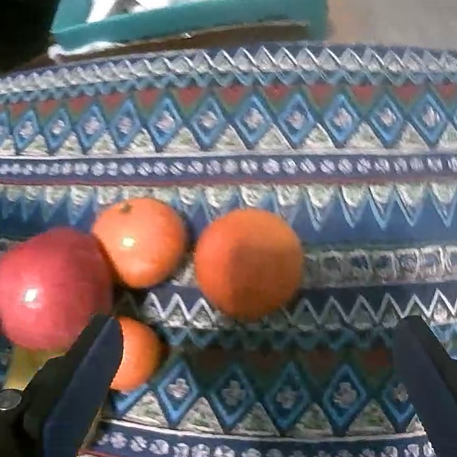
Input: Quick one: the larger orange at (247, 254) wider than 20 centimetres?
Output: No.
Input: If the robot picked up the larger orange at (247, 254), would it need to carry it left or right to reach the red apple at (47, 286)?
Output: left
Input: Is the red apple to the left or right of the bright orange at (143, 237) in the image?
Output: left
